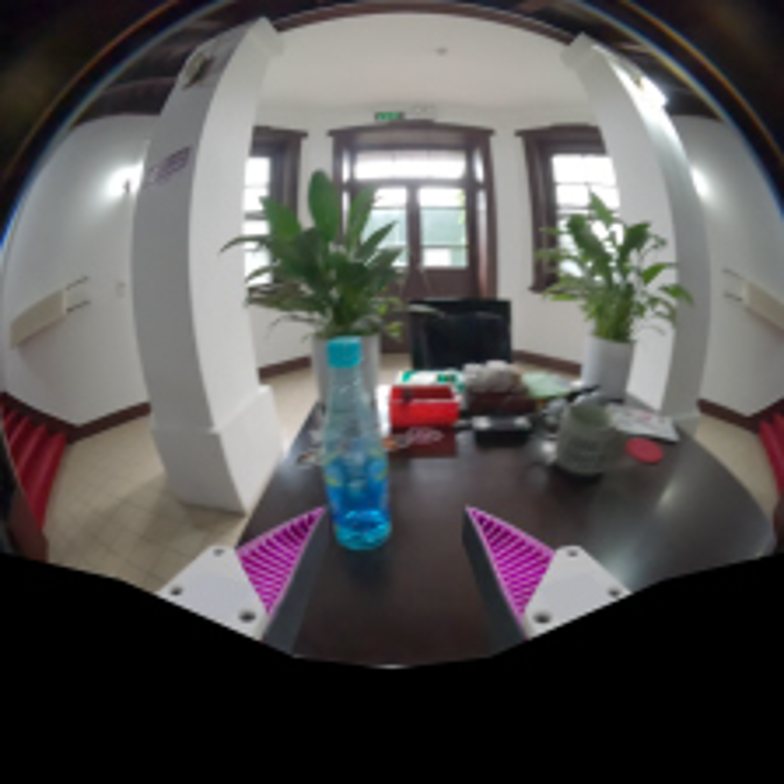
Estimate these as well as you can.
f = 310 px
| depth to the dark bench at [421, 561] | 31.3 centimeters. |
| the bottle_width | 5.8 centimeters. |
| the bottle depth from viewpoint | 27.8 centimeters. |
